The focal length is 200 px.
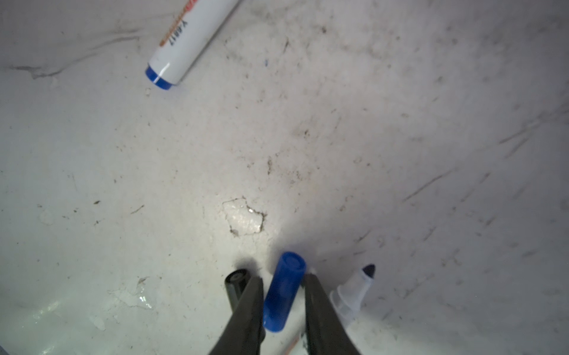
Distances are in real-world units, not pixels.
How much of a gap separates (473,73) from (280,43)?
0.074 metres

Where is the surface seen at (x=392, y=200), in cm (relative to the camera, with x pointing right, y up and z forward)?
(4.8, -1.1, 8.6)

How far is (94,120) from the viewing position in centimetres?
12.2

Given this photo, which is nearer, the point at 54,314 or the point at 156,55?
the point at 156,55

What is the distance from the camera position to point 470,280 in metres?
0.083

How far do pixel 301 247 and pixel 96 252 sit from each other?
147mm

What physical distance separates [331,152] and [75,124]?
0.160 meters

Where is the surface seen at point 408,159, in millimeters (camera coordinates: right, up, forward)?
(52, 5, 82)

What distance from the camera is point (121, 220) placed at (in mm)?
129

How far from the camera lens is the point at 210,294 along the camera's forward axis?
0.391 feet

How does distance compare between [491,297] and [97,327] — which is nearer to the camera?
[491,297]

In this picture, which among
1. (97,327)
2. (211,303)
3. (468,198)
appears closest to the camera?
(468,198)

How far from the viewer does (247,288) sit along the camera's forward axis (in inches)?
3.31

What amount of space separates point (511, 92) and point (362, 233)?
2.82 inches

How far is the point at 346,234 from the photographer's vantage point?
0.093 m

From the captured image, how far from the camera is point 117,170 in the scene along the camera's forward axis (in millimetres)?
123

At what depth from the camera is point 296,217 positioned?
9.8 centimetres
